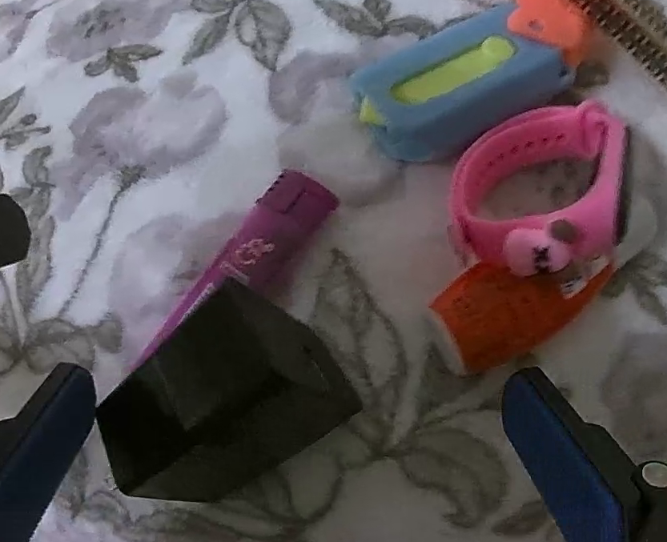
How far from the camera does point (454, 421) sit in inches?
5.04

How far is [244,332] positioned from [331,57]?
11.3 cm

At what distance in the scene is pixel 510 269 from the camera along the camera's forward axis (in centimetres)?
11.4

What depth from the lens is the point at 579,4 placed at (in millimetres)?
132

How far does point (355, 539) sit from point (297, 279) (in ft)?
0.25

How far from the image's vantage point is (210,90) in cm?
16.9

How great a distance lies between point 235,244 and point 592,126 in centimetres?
11.2

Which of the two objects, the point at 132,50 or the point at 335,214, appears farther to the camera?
the point at 132,50

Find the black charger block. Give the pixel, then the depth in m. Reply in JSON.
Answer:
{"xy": [223, 421], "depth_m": 0.096}

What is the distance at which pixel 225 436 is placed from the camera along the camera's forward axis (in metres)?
0.10

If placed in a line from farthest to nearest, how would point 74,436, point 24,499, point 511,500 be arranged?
point 511,500 > point 74,436 > point 24,499

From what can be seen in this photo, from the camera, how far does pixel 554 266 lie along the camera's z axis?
0.349ft

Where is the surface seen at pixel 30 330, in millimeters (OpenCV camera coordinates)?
(-106, 23, 150)

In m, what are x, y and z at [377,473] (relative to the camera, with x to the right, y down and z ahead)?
(0.013, 0.055, 0.126)

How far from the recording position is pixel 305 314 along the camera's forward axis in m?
0.14

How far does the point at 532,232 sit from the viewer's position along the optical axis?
4.13 inches

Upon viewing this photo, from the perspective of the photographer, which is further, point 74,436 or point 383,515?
point 383,515

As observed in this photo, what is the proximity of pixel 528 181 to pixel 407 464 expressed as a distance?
3.61 inches
